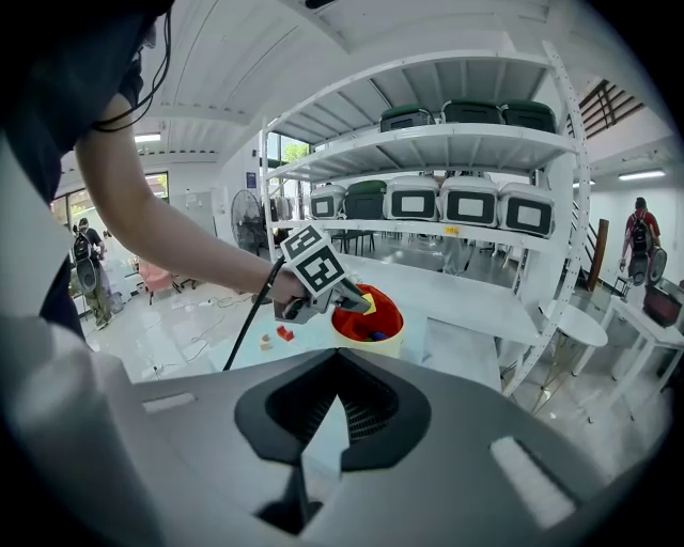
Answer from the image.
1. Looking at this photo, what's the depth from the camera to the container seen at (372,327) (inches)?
about 17.8 in
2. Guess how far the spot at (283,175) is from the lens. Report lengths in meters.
about 1.157 m
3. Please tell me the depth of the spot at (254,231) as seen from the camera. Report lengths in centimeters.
about 387.2 cm
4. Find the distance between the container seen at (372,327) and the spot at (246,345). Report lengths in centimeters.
about 43.8 cm
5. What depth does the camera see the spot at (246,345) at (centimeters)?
about 48.9 cm
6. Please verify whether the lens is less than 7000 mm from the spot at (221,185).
yes
